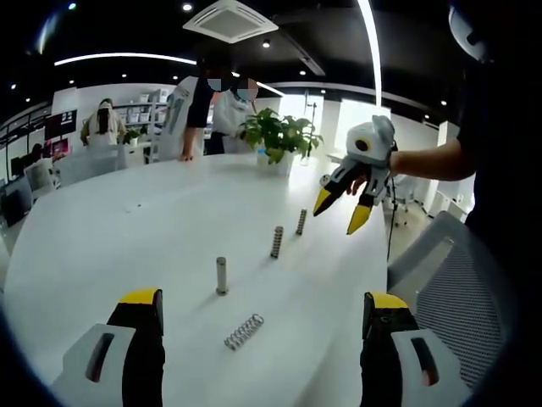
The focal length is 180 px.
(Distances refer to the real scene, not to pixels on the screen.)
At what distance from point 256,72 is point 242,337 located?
5624 mm

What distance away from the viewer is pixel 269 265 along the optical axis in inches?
10.97

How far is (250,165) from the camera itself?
1.036 metres

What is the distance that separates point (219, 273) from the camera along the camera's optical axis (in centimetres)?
19.8

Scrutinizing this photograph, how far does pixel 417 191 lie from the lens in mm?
3482

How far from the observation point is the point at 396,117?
324.2cm

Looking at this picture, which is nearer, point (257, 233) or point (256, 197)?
point (257, 233)

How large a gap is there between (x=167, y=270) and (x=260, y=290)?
144mm

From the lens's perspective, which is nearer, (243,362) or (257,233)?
(243,362)

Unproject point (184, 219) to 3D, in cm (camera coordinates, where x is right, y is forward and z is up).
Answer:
(-18.9, 37.9, -2.0)

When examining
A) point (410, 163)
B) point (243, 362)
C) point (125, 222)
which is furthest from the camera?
point (125, 222)

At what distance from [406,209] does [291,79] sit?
14.482 ft

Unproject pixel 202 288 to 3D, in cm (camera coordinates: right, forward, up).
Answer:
(-8.7, 21.6, -10.7)

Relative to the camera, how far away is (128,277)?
7.69 inches

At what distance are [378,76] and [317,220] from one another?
4387 mm

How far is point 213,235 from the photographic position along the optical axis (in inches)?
13.37

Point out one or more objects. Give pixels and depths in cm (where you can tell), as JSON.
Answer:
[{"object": "loose spring", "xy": [244, 331], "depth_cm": 16.5}, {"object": "bare metal pin", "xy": [222, 275], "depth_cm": 19.9}, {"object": "mesh chair", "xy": [457, 264]}, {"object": "potted plant", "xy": [279, 136], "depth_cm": 76.2}]

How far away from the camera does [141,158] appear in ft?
6.370
